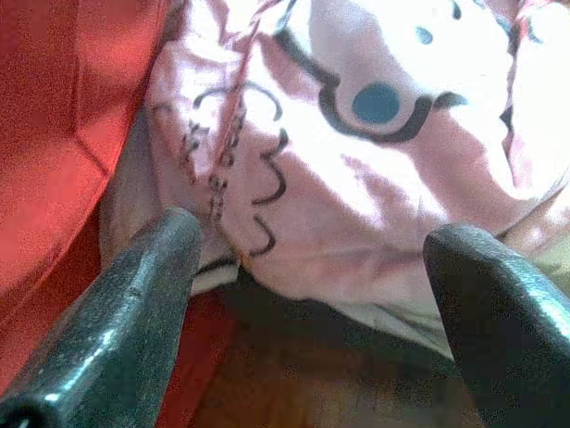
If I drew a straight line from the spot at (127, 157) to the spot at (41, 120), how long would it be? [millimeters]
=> approximately 119 millimeters
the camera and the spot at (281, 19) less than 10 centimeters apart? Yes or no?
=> no
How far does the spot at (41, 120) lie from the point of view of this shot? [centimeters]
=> approximately 18.4 centimeters
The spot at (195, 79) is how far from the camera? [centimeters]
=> approximately 25.9 centimeters
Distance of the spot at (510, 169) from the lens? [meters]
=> approximately 0.176 meters
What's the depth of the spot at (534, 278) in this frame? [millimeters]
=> approximately 67 millimeters
